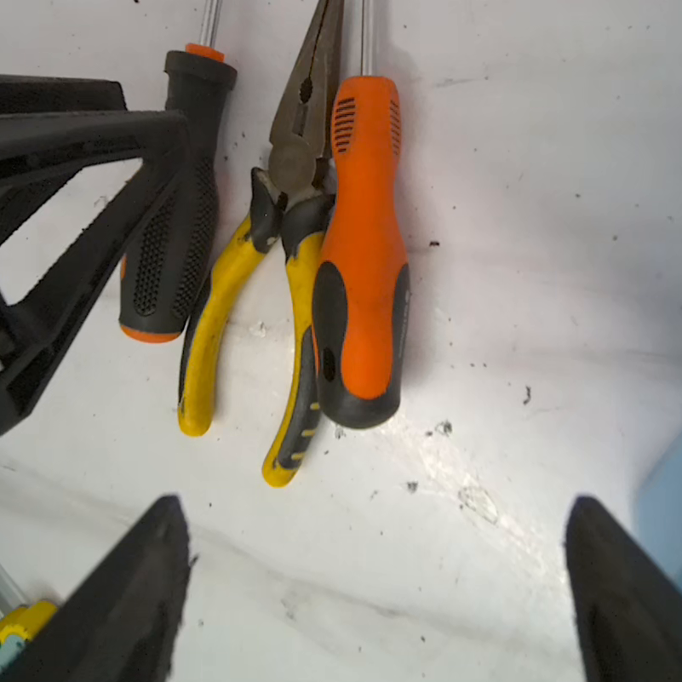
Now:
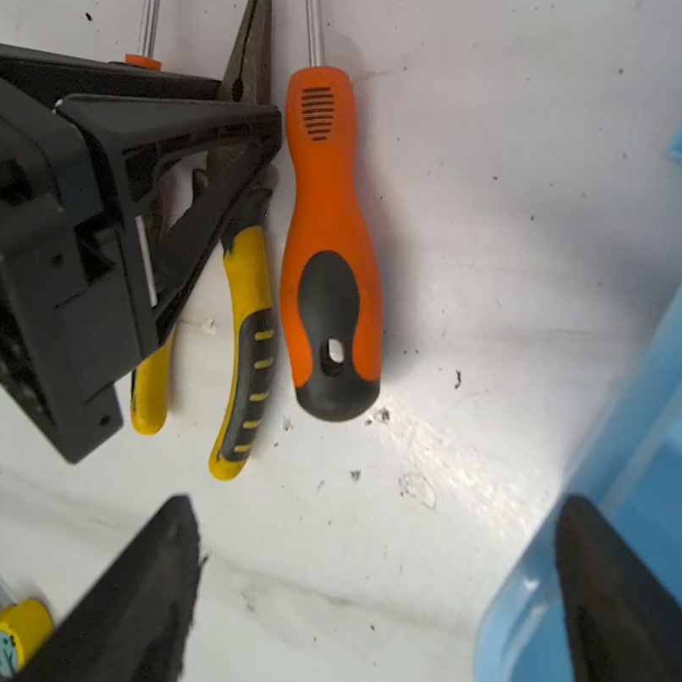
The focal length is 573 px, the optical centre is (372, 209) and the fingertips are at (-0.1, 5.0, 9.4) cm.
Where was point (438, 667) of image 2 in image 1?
[491, 680]
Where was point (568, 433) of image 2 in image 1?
[641, 454]
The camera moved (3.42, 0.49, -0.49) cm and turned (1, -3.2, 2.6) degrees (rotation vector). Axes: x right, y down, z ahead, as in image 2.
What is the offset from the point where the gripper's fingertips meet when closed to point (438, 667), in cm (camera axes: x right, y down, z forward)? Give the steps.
Same point in image 1: (491, 680)
Lens distortion: small
Without the rotation = (491, 680) rotated by (-1, 3.2, -2.6) degrees = (549, 697)
Disparity in x = 549 - 438 = 111 px
Pixels from centre = 549 - 372 = 177 px
Depth = (focal length * move right - pixels from centre * move ahead) / disparity = (573 * 3.42 - 177 * (-0.49)) / 111 = (1959.66 - (-86.73)) / 111 = 2046.39 / 111 = 18.4 cm
Right of the camera ~ 2.2 cm
Down from the camera ~ 13.8 cm
Offset = (right, down, depth) - fingertips = (2.2, 13.8, 18.4) - (-0.1, 5.0, 9.4) = (2.3, 8.8, 9.0) cm
Would closing now pinch that exact spot? no
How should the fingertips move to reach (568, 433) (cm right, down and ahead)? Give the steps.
Same point in image 1: (641, 454)
Lens distortion: small
Without the rotation = (641, 454) rotated by (-1, 3.2, -2.6) degrees = (695, 460)
Disparity in x = 695 - 568 = 127 px
Pixels from centre = 695 - 372 = 323 px
Depth = (focal length * move right - pixels from centre * move ahead) / disparity = (573 * 3.42 - 323 * (-0.49)) / 127 = (1959.66 - (-158.27)) / 127 = 2117.93 / 127 = 16.7 cm
Right of the camera ~ 5.7 cm
Down from the camera ~ 6.2 cm
Offset = (right, down, depth) - fingertips = (5.7, 6.2, 16.7) - (-0.1, 5.0, 9.4) = (5.8, 1.2, 7.3) cm
Would closing now pinch that exact spot? no
